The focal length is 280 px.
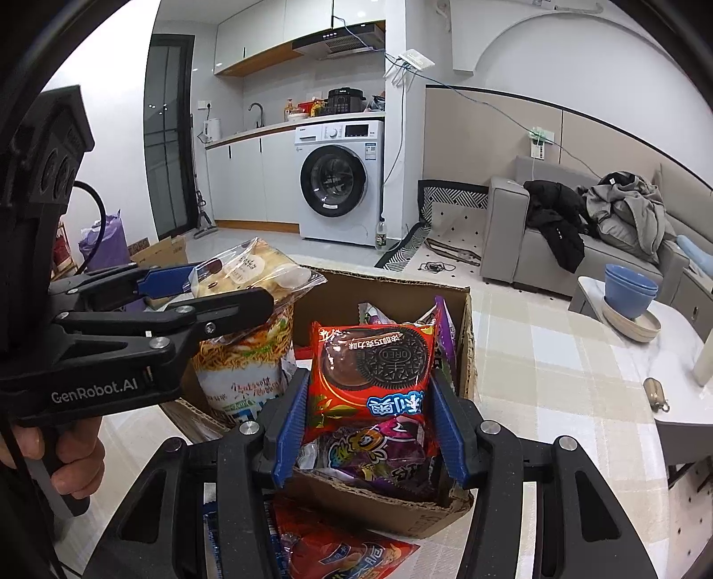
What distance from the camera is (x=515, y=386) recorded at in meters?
0.252

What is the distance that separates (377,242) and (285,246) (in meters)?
0.705

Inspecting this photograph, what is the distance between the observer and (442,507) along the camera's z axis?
89mm

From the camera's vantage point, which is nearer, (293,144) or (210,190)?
(293,144)

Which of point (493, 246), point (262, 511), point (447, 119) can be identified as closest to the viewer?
point (262, 511)

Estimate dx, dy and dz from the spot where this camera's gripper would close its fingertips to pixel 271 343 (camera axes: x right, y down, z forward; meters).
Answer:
(-0.055, -0.018, 0.014)

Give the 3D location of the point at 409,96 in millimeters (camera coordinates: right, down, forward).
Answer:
(265, -1379, 1346)

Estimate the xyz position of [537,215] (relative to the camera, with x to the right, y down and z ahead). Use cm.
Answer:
(87.4, -49.1, 116.0)

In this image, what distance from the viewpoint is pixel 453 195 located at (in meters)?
2.018

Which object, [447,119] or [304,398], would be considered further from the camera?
[447,119]

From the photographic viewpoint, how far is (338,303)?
0.795ft

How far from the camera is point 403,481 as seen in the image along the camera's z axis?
116mm

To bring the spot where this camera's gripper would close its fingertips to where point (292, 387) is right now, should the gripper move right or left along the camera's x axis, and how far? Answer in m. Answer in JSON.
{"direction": "left", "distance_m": 0.030}

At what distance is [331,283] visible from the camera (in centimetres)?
23.3

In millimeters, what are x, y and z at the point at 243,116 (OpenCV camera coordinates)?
(-1458, -2250, 2333)

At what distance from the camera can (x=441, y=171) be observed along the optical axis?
6.480ft

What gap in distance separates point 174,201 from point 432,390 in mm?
3034

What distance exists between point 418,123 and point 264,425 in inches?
83.88

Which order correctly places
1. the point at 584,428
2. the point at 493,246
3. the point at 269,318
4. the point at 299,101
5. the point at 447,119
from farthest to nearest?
the point at 299,101 > the point at 447,119 > the point at 493,246 > the point at 584,428 > the point at 269,318

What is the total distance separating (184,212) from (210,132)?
2.925ft

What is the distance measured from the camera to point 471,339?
0.166 metres

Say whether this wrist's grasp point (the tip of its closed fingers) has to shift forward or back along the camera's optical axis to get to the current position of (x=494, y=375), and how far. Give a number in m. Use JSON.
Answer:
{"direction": "forward", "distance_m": 0.139}

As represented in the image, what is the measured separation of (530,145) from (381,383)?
2.314m

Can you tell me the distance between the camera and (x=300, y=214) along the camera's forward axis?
1.976m

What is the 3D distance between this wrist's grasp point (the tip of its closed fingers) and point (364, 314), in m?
0.109

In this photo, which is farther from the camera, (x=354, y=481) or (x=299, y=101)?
(x=299, y=101)

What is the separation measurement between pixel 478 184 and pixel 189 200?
2795 mm
